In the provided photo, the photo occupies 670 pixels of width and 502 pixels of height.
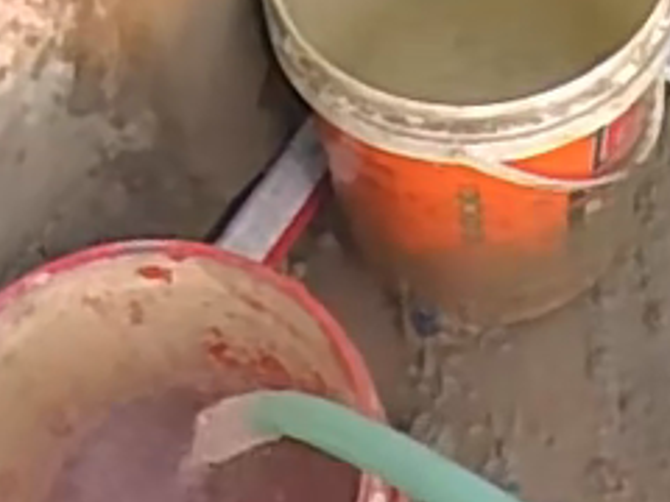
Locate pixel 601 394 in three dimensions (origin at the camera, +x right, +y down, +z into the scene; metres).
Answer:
(0.242, 0.131, 1.400)

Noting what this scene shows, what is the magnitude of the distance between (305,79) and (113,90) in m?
0.145

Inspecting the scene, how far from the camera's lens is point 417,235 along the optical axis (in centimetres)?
128.9

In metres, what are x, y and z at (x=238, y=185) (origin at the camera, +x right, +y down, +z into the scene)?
(-0.088, -0.061, 1.450)

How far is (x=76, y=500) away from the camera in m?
1.302

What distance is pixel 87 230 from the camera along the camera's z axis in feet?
4.257

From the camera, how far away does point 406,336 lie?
1454mm

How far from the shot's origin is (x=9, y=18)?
3.348ft

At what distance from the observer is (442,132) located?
110.1 centimetres

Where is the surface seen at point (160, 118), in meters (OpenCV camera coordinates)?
(-0.139, -0.107, 1.263)

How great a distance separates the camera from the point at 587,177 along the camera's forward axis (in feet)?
4.018

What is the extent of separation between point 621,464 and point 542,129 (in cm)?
40.4

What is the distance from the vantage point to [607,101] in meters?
1.111

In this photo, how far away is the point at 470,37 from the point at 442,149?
1.112 feet

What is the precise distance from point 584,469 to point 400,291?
9.17 inches

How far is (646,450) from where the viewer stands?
1.379 meters
